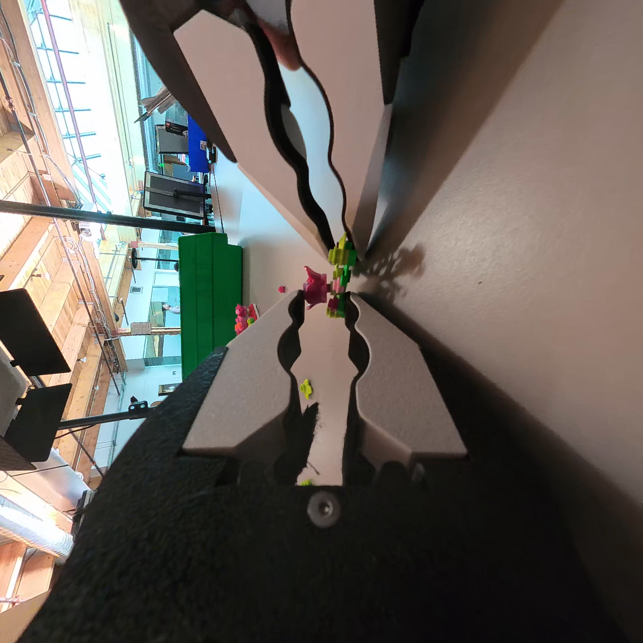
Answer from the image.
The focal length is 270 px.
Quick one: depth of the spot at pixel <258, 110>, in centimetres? 9.9
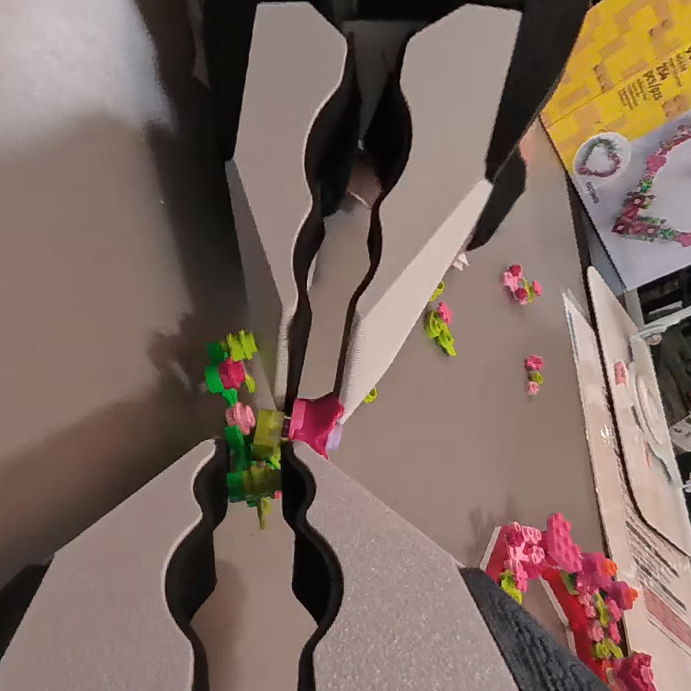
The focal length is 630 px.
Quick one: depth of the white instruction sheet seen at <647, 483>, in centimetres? 50.2
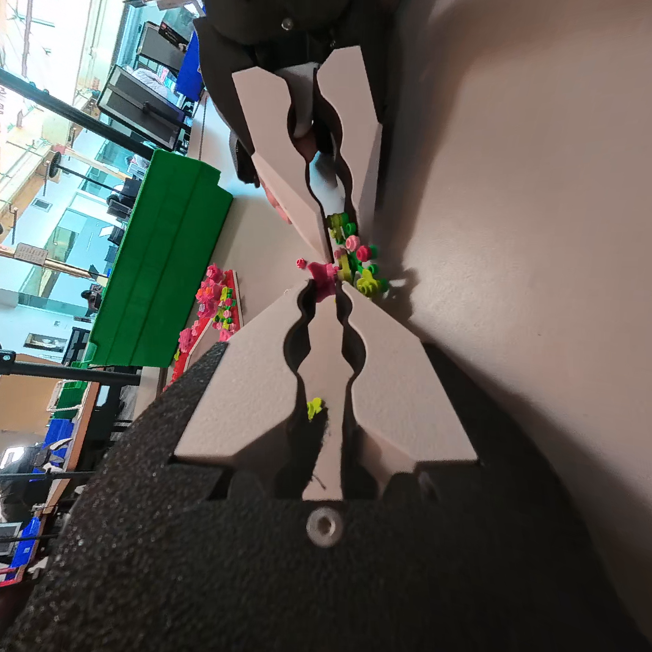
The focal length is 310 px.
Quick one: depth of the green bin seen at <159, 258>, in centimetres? 38.5
